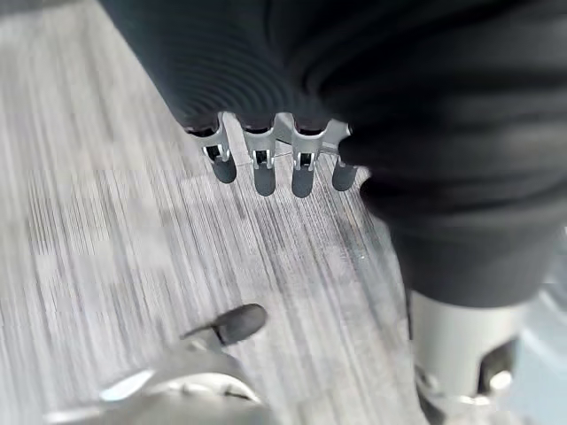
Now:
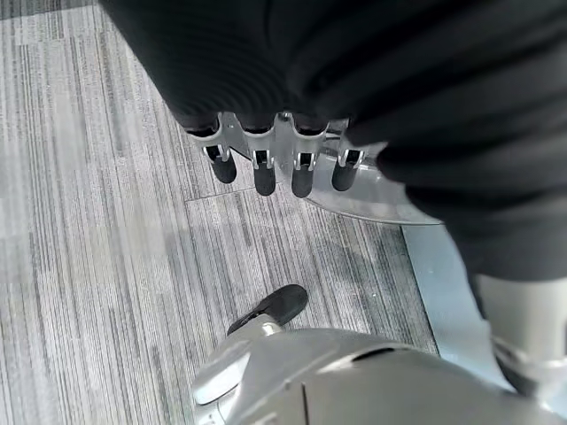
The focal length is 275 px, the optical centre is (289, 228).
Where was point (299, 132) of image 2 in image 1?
on the gripper
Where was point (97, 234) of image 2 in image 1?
[95, 213]
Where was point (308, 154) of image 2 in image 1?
on the gripper
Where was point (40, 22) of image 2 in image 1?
out of view
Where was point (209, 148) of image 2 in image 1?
on the gripper
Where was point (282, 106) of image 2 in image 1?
on the gripper
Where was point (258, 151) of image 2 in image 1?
on the gripper
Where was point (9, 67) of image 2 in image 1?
out of view
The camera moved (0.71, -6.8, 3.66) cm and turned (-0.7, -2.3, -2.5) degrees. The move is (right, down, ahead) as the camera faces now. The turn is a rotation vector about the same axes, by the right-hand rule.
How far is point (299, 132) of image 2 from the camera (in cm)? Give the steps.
In image 1: it moves with the camera, so can't triangulate
Depth ≈ 13.7 cm
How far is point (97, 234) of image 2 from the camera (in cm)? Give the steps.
In image 1: (95, 213)
Lens distortion: small
Without the rotation = (95, 213) rotated by (0.7, 2.3, 2.5) degrees = (112, 202)
Parallax in y = 202 − 234 = -32 px
Pixels from centre = 202 − 228 = -26 px
Depth = (focal length × move down − pixels from centre × move ahead) / parallax = (275 × (-6.8) − (-26) × 3.66) / (-32) = (-1870 − (-95.16)) / (-32) = -1774.84 / (-32) = 55.5 cm
